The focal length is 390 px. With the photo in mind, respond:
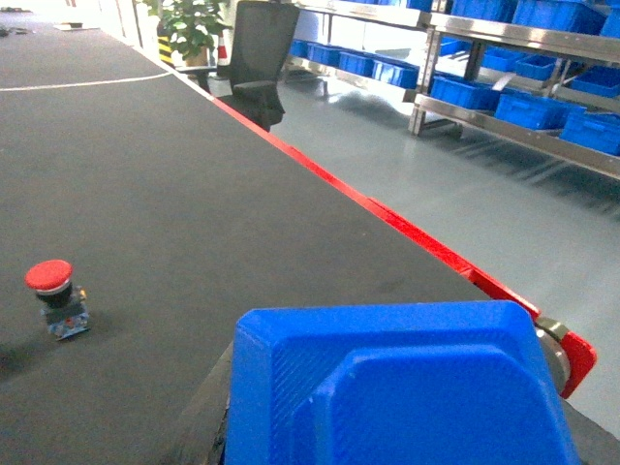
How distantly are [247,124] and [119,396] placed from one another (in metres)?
0.761

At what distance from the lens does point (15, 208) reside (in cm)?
60.8

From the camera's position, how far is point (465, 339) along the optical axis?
0.224 ft

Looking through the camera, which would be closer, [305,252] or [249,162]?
[305,252]

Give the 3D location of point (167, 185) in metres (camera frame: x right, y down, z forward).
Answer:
(-0.268, -0.102, 0.699)

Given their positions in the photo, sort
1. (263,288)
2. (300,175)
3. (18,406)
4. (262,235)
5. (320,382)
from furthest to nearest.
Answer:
(300,175) > (262,235) > (263,288) > (18,406) > (320,382)

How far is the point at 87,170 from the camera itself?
28.66 inches

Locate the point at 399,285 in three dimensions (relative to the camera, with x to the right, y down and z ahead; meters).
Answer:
(0.106, 0.056, 0.507)

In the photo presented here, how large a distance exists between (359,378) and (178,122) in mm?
1024

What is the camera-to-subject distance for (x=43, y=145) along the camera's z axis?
81.3 centimetres

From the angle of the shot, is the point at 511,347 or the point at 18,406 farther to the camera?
the point at 18,406

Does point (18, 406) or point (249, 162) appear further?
point (249, 162)

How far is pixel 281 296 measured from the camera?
0.477 metres

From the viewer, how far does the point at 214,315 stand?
444mm

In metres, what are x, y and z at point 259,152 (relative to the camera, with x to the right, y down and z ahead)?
(-0.125, -0.194, 0.844)

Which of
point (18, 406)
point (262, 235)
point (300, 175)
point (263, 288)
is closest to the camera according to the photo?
point (18, 406)

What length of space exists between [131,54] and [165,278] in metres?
1.464

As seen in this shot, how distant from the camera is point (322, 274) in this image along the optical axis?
51.6 centimetres

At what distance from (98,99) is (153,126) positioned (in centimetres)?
28.3

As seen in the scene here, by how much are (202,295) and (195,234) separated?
0.138 meters

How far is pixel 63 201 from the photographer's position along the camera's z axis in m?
0.633

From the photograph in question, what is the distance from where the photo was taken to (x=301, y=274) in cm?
51.3

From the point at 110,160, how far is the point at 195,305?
1.572ft
